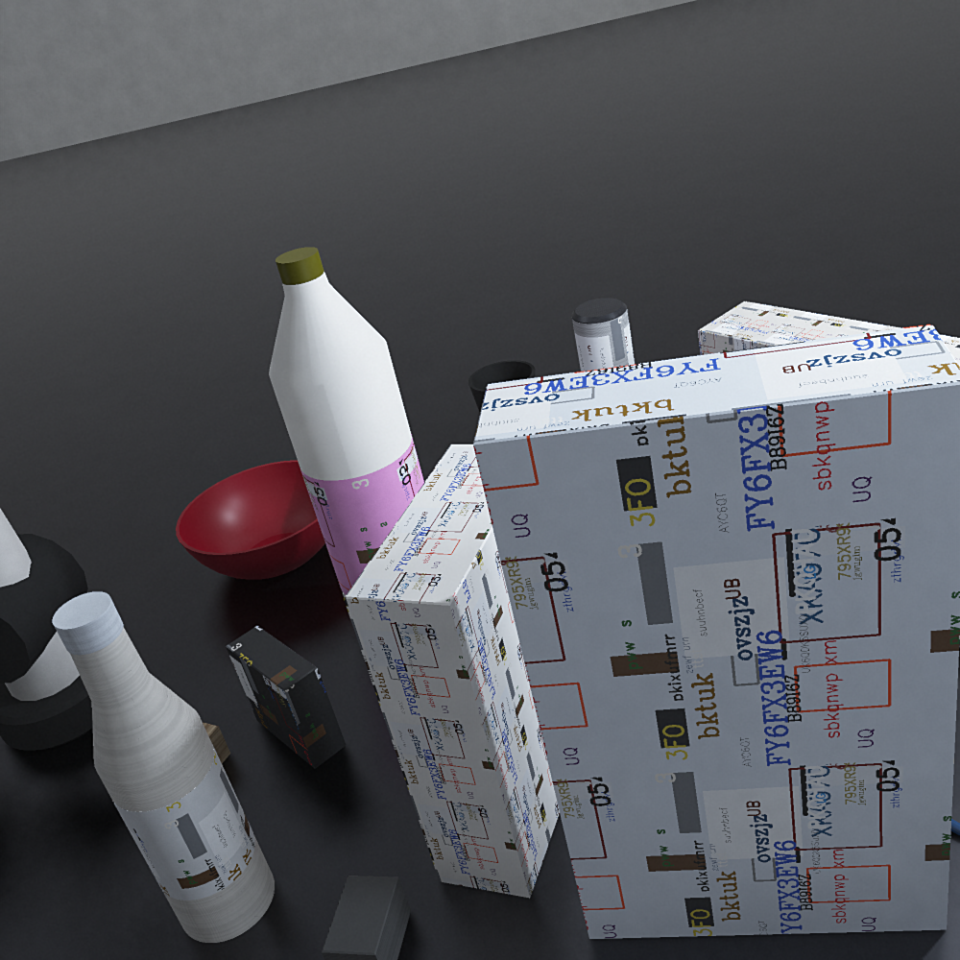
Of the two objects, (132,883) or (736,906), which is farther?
(132,883)

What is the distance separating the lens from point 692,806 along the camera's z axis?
50.0 centimetres

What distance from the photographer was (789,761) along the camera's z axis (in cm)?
47.8

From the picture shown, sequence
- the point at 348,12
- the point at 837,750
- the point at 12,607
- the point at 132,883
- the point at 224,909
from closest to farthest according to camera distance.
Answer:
the point at 837,750 < the point at 224,909 < the point at 132,883 < the point at 12,607 < the point at 348,12

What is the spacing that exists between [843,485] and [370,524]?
431 mm

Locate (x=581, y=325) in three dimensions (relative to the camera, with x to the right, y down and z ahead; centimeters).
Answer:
(9.6, -14.6, 97.2)

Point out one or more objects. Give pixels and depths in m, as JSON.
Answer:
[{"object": "bowl", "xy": [252, 523], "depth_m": 1.005}, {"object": "box", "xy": [287, 695], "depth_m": 0.685}]

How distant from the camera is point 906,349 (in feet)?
1.310

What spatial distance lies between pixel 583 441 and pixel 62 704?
1.833ft

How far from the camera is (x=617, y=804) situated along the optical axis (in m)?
0.505

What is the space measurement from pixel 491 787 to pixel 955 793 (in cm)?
27.6

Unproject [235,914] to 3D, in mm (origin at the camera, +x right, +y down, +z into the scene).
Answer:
(-145, 257, 606)

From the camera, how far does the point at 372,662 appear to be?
0.527m

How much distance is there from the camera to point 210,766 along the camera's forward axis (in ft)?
1.884

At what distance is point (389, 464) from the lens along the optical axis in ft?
2.465

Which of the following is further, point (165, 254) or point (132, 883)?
point (165, 254)

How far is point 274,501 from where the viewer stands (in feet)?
3.321

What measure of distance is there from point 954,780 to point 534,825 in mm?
250
